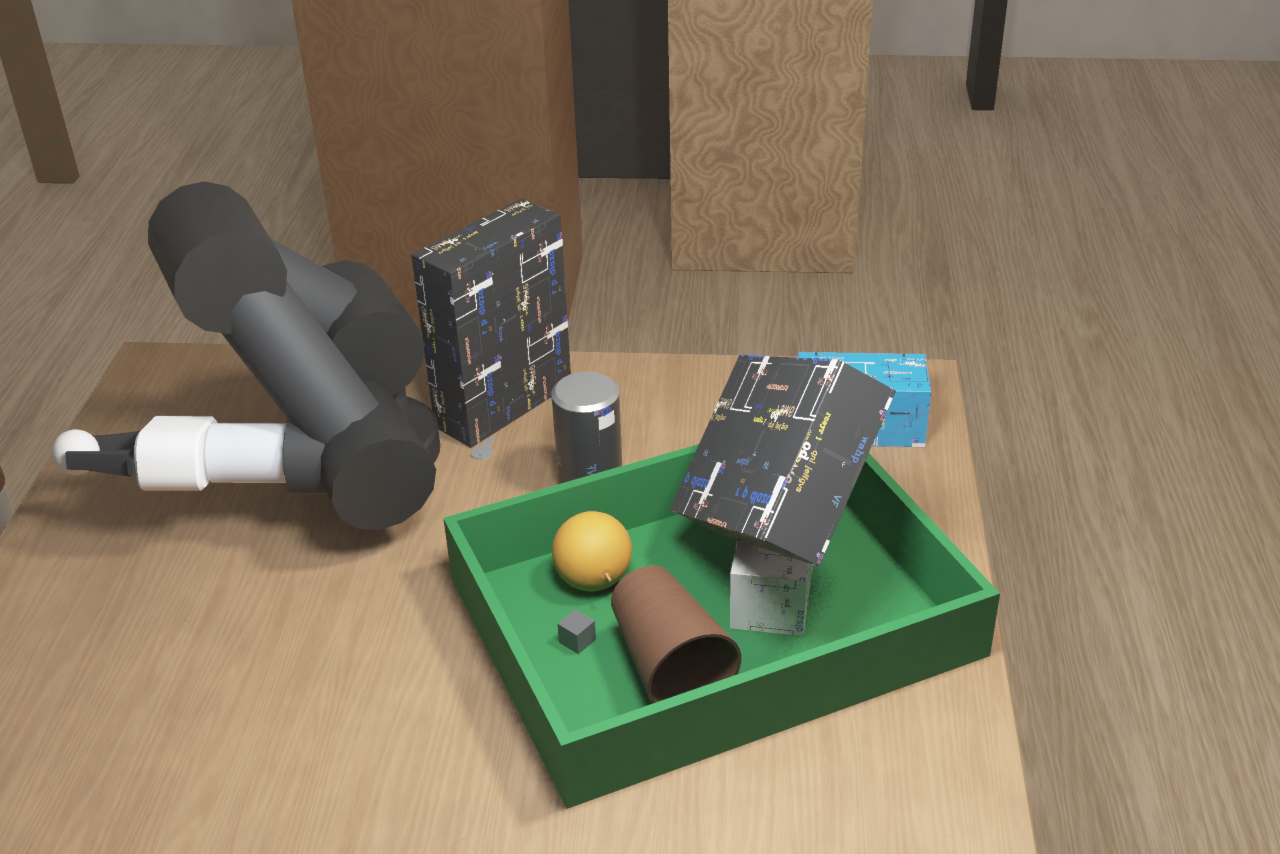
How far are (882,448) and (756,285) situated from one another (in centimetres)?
152.4

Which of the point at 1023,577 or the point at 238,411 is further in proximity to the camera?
the point at 1023,577

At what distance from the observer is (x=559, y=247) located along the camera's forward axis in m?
1.556

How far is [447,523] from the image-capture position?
4.466ft

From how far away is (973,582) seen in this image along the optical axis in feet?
4.220

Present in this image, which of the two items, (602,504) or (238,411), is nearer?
(602,504)

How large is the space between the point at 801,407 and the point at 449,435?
491mm

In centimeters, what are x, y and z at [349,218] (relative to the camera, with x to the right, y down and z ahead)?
(-53.8, -38.6, 276.6)

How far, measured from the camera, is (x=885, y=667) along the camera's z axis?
49.59 inches

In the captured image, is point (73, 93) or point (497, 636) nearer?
point (497, 636)

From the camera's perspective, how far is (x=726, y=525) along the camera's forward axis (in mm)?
1263

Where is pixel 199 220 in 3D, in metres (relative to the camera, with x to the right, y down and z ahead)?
(-0.390, -0.183, 1.321)

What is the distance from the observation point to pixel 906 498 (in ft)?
4.504

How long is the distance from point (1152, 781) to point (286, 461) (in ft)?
4.162

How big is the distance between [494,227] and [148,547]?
0.466 metres

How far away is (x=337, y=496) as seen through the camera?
136.1cm

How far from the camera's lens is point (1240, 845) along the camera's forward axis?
75.34 inches
